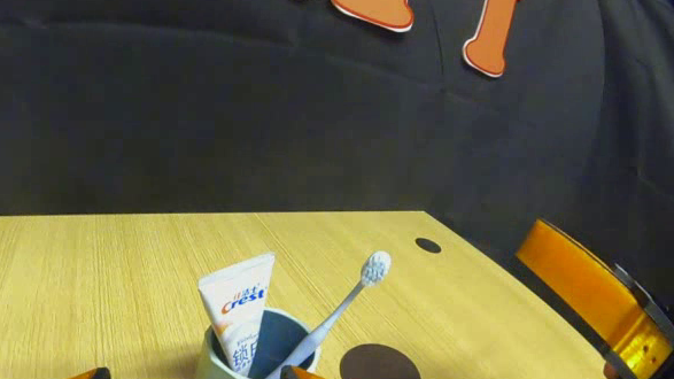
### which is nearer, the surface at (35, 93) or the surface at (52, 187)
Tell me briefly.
Should be the surface at (35, 93).

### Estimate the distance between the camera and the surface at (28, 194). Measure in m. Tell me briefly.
0.373 meters from the camera.

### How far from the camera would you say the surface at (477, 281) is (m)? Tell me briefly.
That's 0.646 meters.

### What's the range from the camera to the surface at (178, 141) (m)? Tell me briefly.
Roughly 0.468 meters.

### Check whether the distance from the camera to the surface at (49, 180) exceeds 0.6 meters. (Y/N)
N

